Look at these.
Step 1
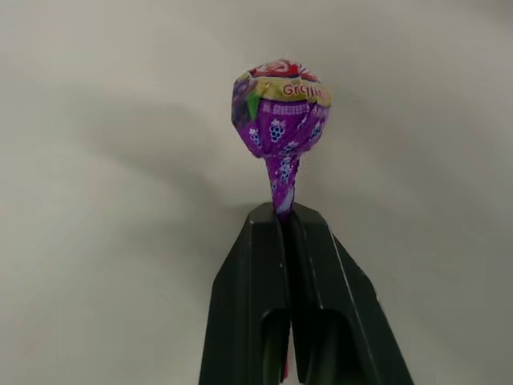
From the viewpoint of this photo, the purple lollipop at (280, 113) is 8.0 centimeters away.
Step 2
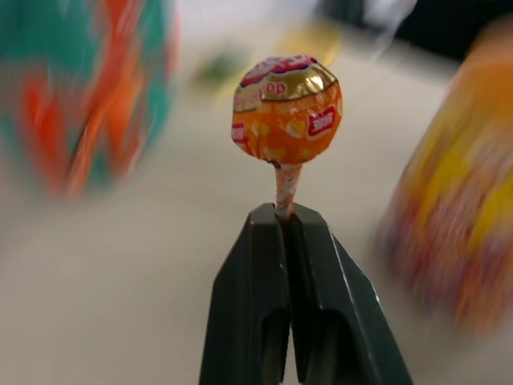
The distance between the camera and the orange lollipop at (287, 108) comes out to 7.6 centimeters.
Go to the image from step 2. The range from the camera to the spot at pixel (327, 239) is 7.4 centimeters.
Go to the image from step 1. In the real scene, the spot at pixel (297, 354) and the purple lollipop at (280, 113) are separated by 5.6 centimeters, point to point.
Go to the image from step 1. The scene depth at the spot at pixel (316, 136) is 8.5 centimeters.
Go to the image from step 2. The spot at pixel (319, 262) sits 6.6 centimeters from the camera.
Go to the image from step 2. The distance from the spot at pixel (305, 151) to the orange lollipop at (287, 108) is 1.1 centimeters.
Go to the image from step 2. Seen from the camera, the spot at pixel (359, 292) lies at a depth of 6.2 centimeters.
